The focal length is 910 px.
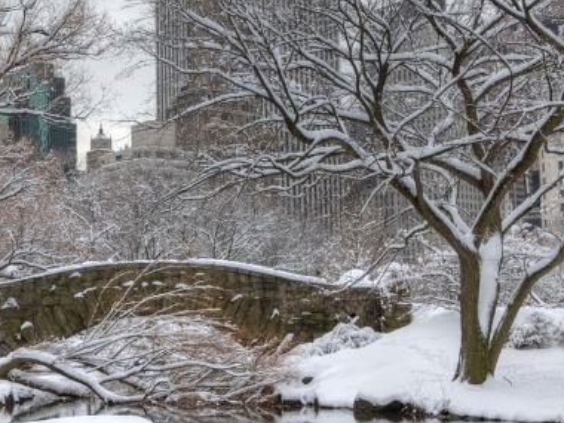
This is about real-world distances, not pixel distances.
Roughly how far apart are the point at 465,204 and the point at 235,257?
422 inches

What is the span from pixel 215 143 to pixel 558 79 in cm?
587

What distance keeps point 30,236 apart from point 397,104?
14.2 metres

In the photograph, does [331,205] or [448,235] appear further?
[331,205]

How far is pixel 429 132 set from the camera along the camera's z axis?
1671 cm

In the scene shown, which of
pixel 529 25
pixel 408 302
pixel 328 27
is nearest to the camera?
pixel 529 25

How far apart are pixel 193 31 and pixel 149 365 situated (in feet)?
19.7

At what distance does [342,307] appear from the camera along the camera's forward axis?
20.6 m

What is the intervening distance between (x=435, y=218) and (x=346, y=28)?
11.0 feet

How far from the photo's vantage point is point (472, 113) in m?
15.3

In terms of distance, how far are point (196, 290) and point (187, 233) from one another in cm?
1827

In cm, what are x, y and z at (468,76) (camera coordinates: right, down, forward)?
(293, -217, 1530)

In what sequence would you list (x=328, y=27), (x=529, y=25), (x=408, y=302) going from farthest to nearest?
(x=408, y=302) → (x=328, y=27) → (x=529, y=25)

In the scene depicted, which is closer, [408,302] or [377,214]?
[408,302]

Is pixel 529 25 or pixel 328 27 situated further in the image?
pixel 328 27

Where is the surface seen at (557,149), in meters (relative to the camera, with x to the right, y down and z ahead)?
(4.32, -0.99, 15.39)

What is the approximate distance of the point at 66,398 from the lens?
18.7m

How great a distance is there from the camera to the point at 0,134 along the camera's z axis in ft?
83.3

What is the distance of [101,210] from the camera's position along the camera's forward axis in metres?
40.9

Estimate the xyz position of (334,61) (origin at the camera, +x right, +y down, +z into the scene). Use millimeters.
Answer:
(935, -2777, 17282)

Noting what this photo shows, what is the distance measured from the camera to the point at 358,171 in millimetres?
15955

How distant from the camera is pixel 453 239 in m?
15.5

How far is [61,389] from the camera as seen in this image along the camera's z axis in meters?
16.5
